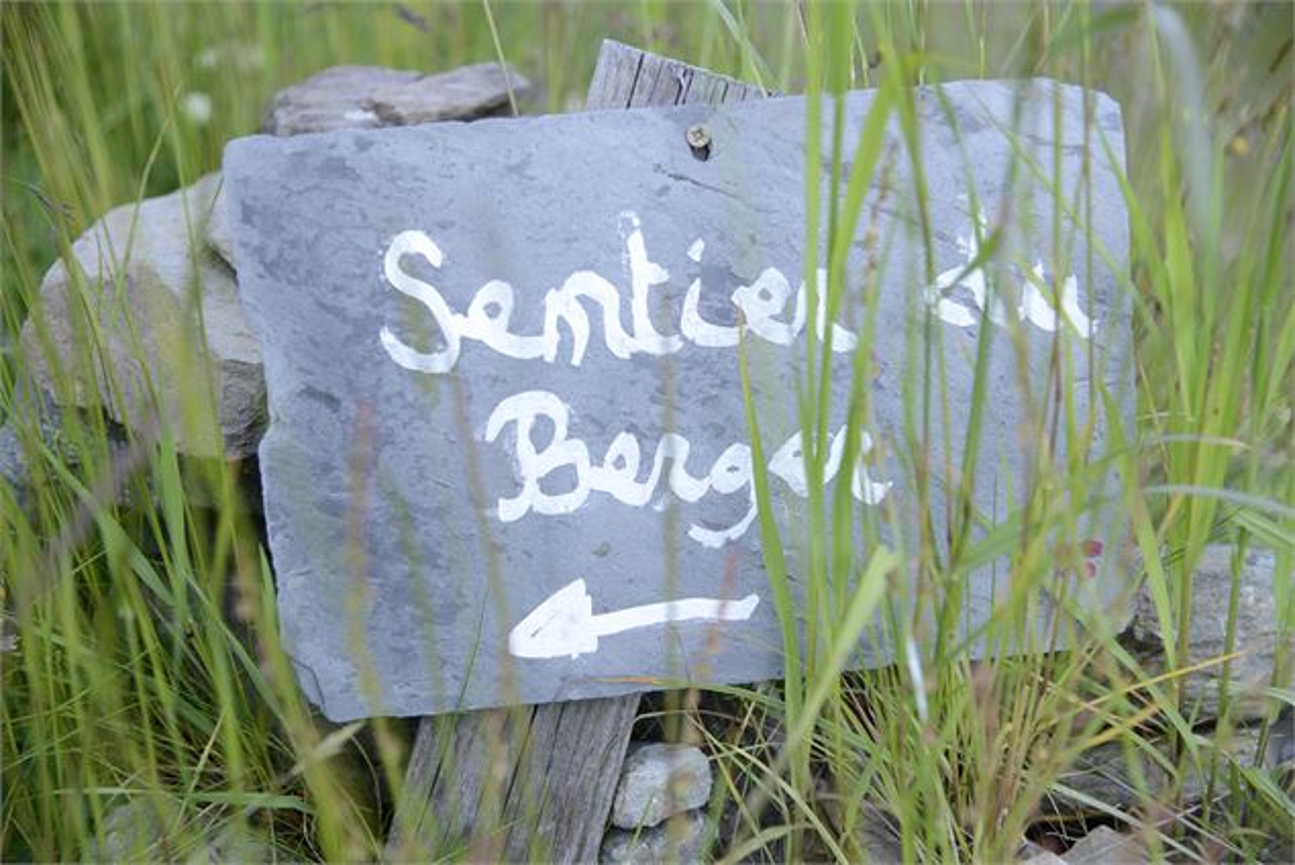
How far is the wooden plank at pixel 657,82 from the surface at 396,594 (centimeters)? 24.5 cm
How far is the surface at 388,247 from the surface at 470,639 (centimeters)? 15.9 cm
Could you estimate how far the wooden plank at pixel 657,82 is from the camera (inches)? 37.5 in
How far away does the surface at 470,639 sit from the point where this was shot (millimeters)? 888 mm
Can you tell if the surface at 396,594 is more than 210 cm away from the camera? No
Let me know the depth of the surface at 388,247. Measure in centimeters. 89.4 cm
